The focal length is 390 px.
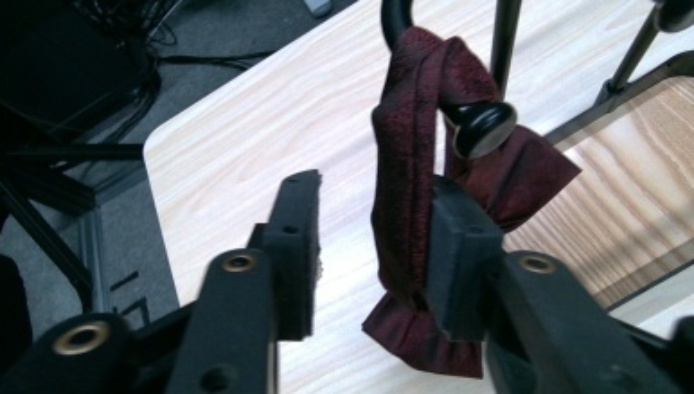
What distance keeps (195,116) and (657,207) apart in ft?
1.208

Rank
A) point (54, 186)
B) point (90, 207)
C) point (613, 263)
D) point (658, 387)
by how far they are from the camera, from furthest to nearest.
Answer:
point (90, 207)
point (54, 186)
point (613, 263)
point (658, 387)

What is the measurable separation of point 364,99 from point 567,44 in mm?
157

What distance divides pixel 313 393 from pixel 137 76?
53.09 inches

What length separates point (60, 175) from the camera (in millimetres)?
1132

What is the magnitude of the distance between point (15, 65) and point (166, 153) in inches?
40.35

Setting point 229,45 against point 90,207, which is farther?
point 229,45

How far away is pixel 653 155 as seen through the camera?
0.234 m

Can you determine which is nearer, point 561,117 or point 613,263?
point 613,263

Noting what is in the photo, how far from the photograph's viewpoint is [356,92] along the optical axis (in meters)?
0.331

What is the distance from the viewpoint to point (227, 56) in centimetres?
135.0

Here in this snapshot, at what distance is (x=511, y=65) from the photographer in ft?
0.984

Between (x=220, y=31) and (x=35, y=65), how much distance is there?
0.585 meters

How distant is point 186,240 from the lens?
0.319 m

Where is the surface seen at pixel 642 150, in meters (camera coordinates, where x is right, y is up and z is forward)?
(0.178, 0.028, 0.237)

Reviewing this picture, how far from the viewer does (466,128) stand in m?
0.077

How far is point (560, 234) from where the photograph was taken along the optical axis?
231 millimetres

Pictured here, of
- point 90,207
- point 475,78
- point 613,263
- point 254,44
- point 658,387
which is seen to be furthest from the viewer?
point 254,44

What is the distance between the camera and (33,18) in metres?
0.997

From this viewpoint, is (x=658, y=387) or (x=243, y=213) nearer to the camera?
(x=658, y=387)

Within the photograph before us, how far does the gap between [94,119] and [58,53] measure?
0.783 feet

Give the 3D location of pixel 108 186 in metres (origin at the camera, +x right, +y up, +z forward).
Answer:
(-0.761, 0.034, 1.226)

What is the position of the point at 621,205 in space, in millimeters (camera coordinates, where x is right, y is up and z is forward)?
(159, -5, 228)
